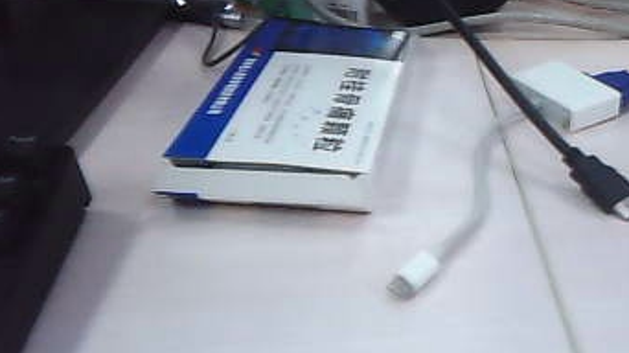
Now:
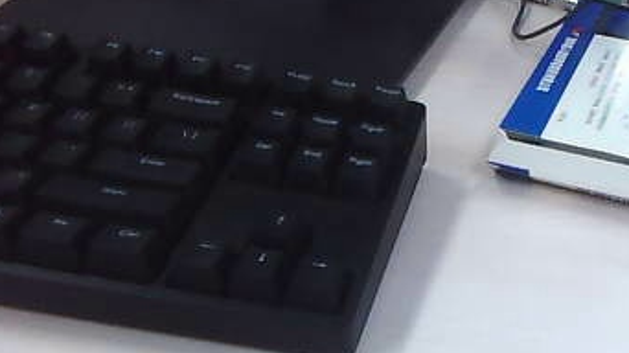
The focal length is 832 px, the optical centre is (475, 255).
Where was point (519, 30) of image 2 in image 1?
[209, 57]
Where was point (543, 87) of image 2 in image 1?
[214, 110]
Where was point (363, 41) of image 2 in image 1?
[31, 92]
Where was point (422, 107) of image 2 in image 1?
[67, 149]
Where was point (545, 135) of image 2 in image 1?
[211, 156]
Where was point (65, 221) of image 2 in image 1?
out of view
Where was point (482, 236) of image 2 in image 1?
[153, 266]
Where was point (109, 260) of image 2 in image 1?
out of view
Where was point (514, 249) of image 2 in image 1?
[185, 273]
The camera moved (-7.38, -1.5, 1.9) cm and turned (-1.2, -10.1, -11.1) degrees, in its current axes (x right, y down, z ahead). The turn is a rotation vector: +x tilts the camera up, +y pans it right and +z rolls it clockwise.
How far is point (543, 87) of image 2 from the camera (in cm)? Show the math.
Same point in image 1: (214, 110)
Lens distortion: small
Corrected for the turn = (214, 110) rotated by (1.2, 10.1, 11.1) degrees = (399, 65)
Disparity in x = 399 - 543 = -144 px
Pixels from centre = 399 - 475 = -76 px
Depth = (focal length * move right - pixels from centre * move ahead) / disparity = (832 * (-7.38) - (-76) * 1.9) / (-144) = (-6140.16 - (-144.4)) / (-144) = -5995.76 / (-144) = 41.6 cm
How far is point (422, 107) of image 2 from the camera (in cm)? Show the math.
Same point in image 1: (67, 149)
Lens distortion: small
Corrected for the turn = (67, 149) rotated by (1.2, 10.1, 11.1) degrees = (261, 80)
Disparity in x = 261 - 422 = -161 px
Pixels from centre = 261 - 475 = -214 px
Depth = (focal length * move right - pixels from centre * move ahead) / disparity = (832 * (-7.38) - (-214) * 1.9) / (-161) = (-6140.16 - (-406.6)) / (-161) = -5733.56 / (-161) = 35.6 cm
